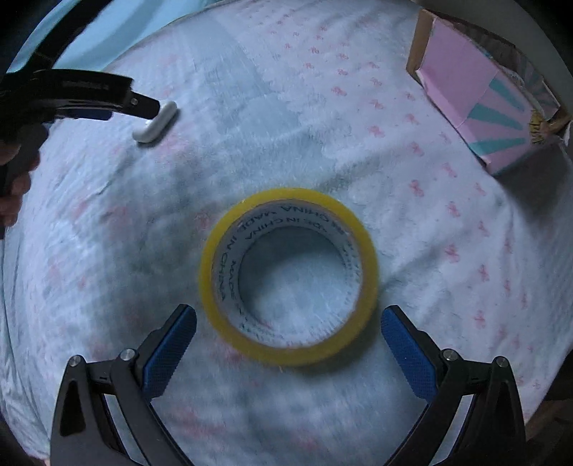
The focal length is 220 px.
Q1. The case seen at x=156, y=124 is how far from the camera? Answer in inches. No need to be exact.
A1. In camera coordinates, the case seen at x=156, y=124 has a depth of 7 inches.

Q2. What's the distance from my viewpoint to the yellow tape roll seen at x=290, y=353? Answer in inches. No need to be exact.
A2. Looking through the camera, the yellow tape roll seen at x=290, y=353 is about 4 inches away.

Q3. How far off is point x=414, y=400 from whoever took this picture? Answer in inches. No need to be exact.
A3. Point x=414, y=400 lies at roughly 5 inches from the camera.

